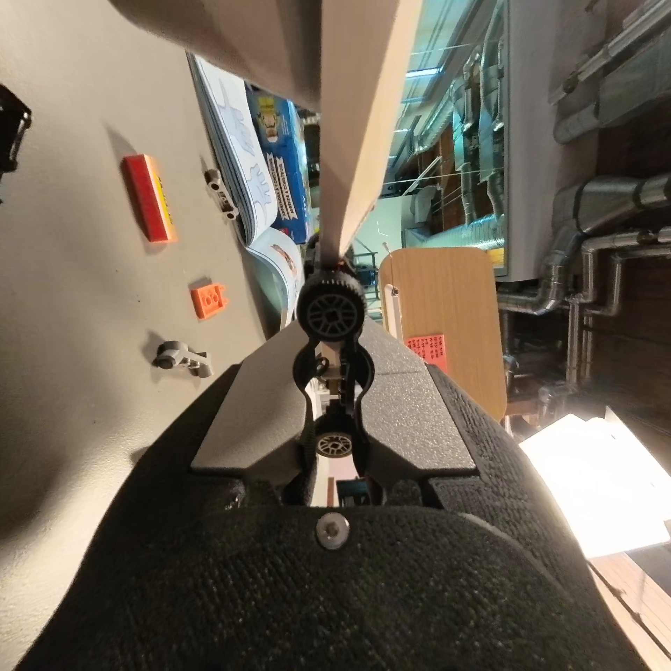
* **closer to camera (the toy car at pixel x=329, y=316 vs the orange plate at pixel x=207, y=300):** toy car
* **pixel x=518, y=365 distance from viewpoint (mm):** 3131
* **depth reading for pixel x=414, y=75 (mm):** 4609
* **pixel x=435, y=481 depth estimate (mm):** 62
